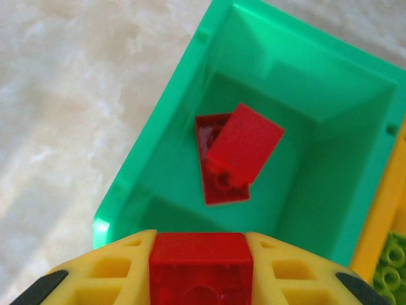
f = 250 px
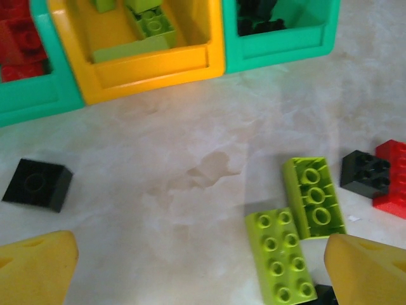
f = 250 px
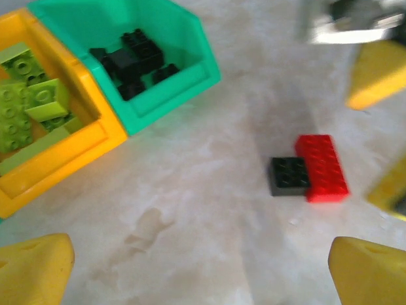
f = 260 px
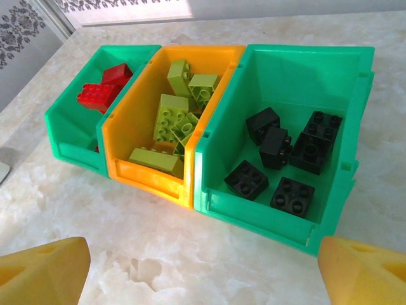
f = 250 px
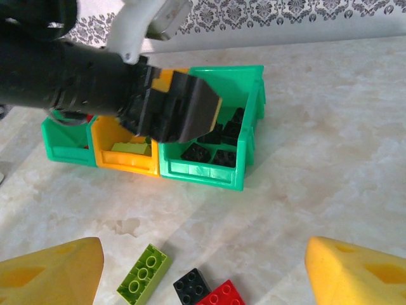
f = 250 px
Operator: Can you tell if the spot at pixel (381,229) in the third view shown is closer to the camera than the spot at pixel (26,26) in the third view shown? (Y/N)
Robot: Y.
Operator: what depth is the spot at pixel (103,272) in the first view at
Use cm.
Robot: Roughly 6.6 centimeters.
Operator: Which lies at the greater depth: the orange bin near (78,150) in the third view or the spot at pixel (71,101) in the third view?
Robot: The spot at pixel (71,101) in the third view is the farther one.
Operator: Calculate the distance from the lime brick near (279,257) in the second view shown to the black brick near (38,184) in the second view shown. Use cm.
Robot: Just about 17.6 centimeters.
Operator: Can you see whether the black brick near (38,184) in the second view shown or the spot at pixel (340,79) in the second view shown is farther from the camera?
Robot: The spot at pixel (340,79) in the second view shown, by depth.
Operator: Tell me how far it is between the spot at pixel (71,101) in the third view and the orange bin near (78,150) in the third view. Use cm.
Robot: I'd say 10.3 centimeters.
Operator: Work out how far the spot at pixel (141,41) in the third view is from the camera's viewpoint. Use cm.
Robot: 32.4 centimeters from the camera.
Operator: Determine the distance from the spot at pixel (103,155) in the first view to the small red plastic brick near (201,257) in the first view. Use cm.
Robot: Looks like 15.3 centimeters.
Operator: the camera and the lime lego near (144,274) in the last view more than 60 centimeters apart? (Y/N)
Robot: N.
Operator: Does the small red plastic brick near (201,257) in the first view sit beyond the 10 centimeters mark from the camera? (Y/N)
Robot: N.
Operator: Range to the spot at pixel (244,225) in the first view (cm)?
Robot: Estimated at 19.5 centimeters.
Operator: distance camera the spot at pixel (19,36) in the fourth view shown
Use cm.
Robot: Approximately 61.0 centimeters.
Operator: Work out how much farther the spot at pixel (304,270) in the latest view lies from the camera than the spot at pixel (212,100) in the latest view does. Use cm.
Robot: Roughly 3.9 centimeters farther from the camera.
